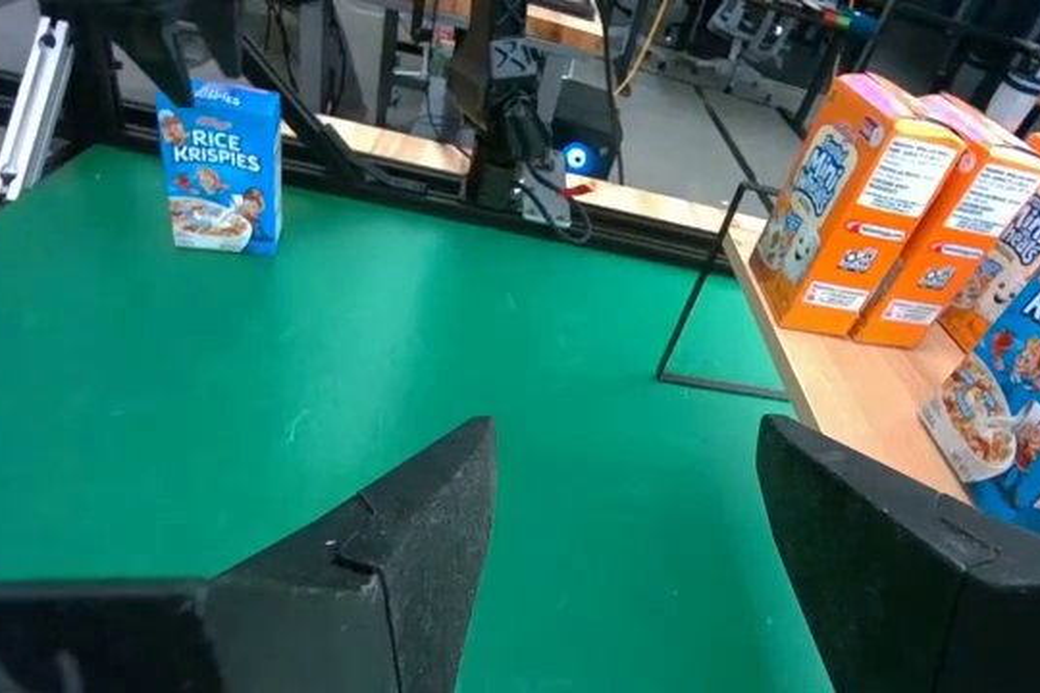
The length of the blue cereal box at <222, 137> is about 12 cm.
Of the orange box at <1000, 172> and the blue cereal box at <222, 137>, the camera is farther from the blue cereal box.
